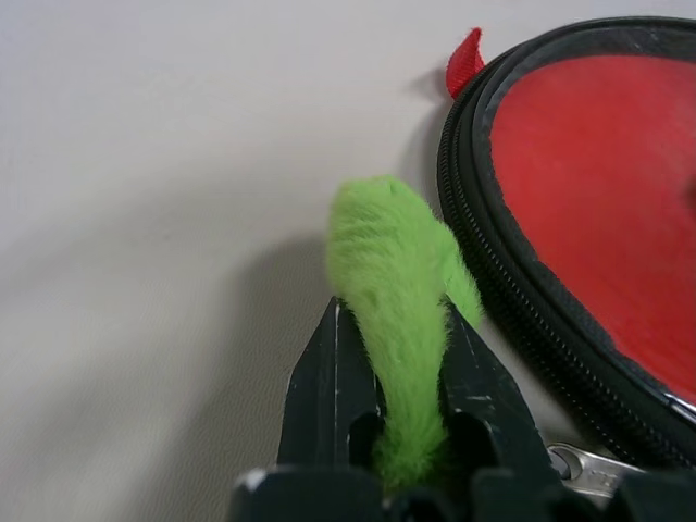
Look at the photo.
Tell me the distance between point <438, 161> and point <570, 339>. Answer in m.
0.075 meters
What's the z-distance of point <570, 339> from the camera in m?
0.102 meters
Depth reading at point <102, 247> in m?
0.130 meters
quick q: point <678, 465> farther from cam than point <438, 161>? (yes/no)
no
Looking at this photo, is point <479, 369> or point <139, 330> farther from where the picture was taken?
point <139, 330>
